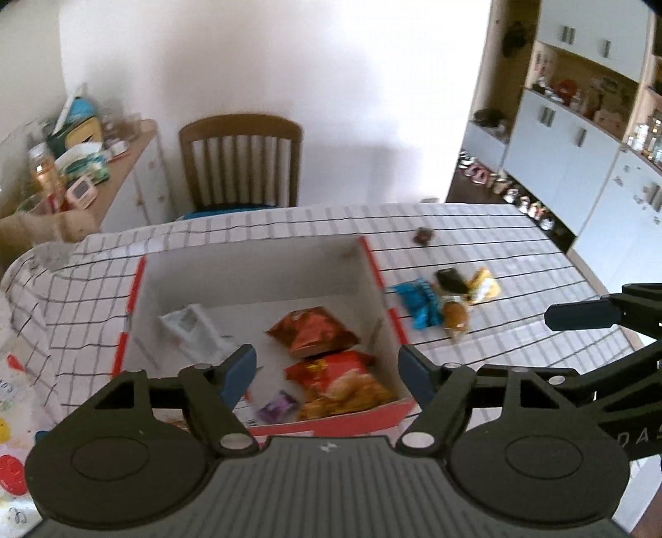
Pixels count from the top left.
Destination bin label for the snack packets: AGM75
Query: What's the distance to the wooden chair at pixel x=242, y=162 from the camera position in cm? A rough figure will do.
Result: 103
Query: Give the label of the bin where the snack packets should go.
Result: AGM75
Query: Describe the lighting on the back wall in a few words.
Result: Bright, with soft shadows
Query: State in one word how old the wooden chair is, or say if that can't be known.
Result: Unknown
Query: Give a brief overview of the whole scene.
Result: A black gripper reaches over a table with a checked cloth, where an open box with red edges holds several snack packets. A few more wrapped items lie on the cloth to the right of the box. Behind the table are a wooden chair, white cabinets and a row of shoes.
